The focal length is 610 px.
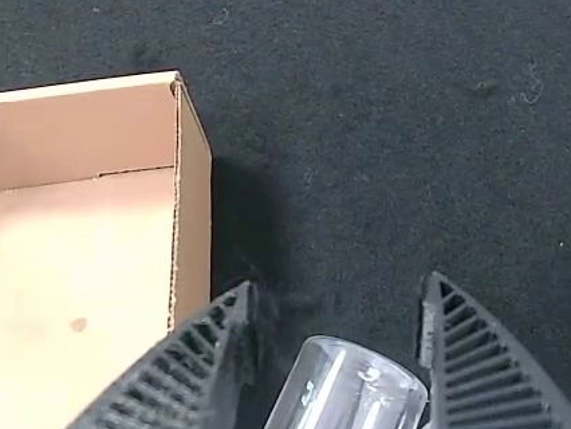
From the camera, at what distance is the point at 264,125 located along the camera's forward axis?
0.272 metres

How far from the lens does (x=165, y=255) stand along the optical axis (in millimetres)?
244

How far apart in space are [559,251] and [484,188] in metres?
0.037

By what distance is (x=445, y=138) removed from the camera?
0.252 m

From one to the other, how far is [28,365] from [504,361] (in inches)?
7.32

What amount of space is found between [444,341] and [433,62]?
18.9 cm

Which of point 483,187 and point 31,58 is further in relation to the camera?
point 31,58

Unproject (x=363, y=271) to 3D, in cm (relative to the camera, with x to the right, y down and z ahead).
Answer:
(3.0, 2.2, 22.9)

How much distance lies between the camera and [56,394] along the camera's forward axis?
0.223 metres

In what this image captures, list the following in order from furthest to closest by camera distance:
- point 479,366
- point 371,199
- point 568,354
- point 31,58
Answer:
point 31,58 → point 371,199 → point 568,354 → point 479,366

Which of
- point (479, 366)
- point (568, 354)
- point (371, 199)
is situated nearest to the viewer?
point (479, 366)

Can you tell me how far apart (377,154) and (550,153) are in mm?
69

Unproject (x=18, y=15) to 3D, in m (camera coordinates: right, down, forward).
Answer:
(-0.144, -0.108, 0.339)

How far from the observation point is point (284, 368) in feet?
0.706

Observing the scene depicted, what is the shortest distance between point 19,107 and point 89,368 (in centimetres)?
9.9

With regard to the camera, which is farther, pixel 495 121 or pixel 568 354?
pixel 495 121

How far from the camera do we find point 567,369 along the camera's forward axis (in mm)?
198

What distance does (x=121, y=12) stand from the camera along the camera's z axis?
0.326m

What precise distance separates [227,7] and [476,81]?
0.133 m

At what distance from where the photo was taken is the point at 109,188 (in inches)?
10.45

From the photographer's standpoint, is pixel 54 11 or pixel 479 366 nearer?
pixel 479 366

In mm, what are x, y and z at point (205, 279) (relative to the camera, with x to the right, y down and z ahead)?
(-30, 24, 228)

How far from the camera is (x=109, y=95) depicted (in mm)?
226
